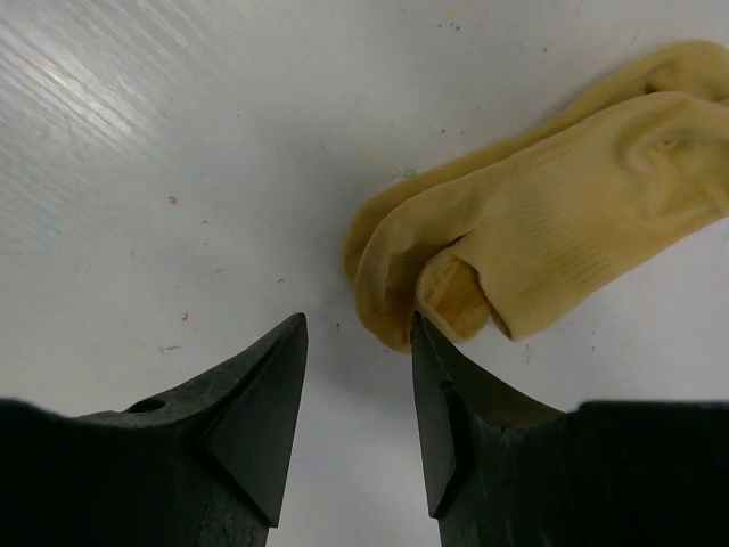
Q: An arrow in the image starts at the tan-yellow sock at (530, 233) and ends at the tan sock at (689, 67). Ignoring vertical movement, which way does it point, right or left? Return JSON.
A: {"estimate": "right"}
Q: Scanning the photo from right to left, which object comes up first: the tan sock at (689, 67) or the tan-yellow sock at (530, 233)? Return JSON.
A: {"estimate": "the tan sock"}
Q: When handing tools across in bottom-to-top image order, which of the tan sock at (689, 67) or the tan-yellow sock at (530, 233) passes over last? Return JSON.
A: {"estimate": "the tan sock"}
Q: Suppose the photo is turned upside down. Does the tan sock at (689, 67) end up nearer the top than the tan-yellow sock at (530, 233)? Return JSON.
A: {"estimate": "no"}
